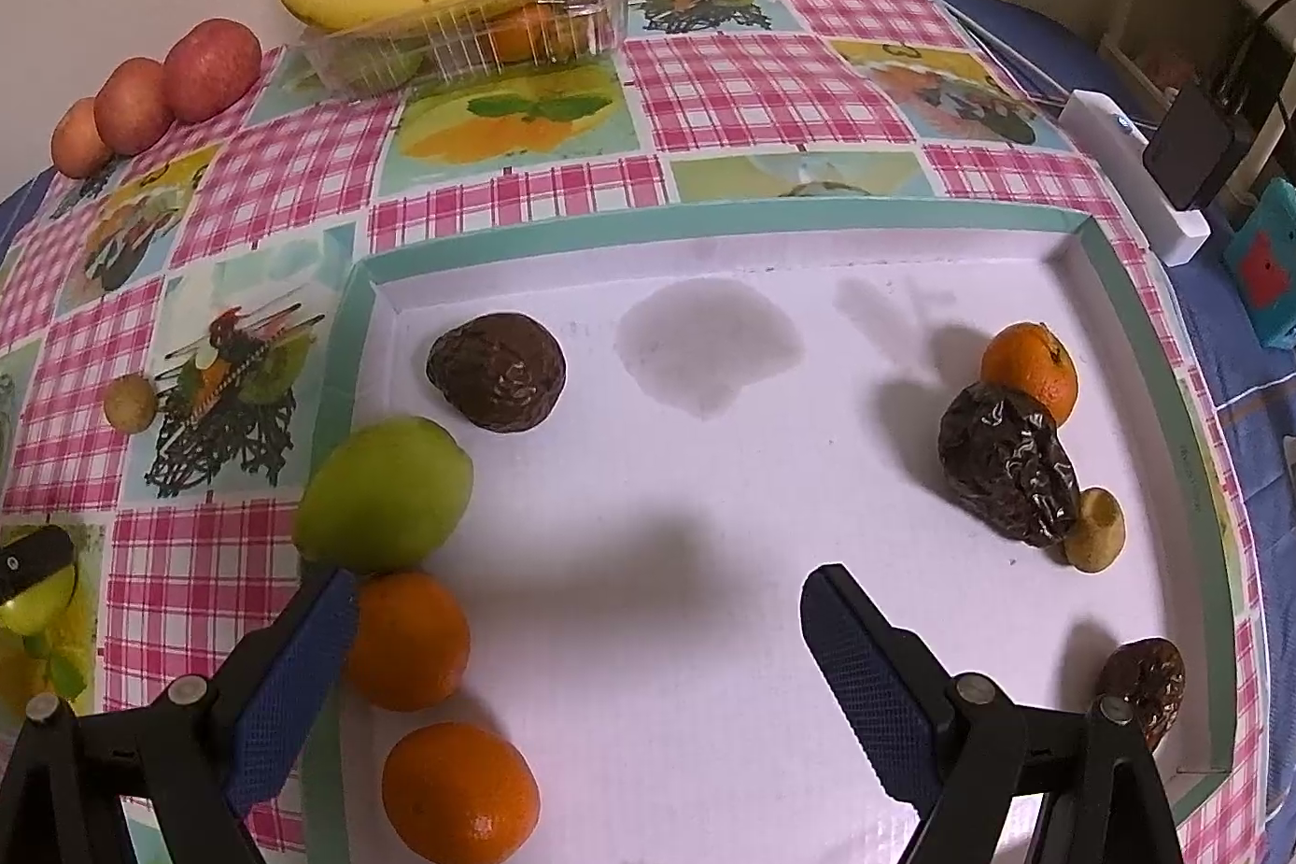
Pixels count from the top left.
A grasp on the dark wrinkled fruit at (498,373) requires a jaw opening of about 3cm.
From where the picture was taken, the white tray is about 12cm away.
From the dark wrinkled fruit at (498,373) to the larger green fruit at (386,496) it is 4cm.
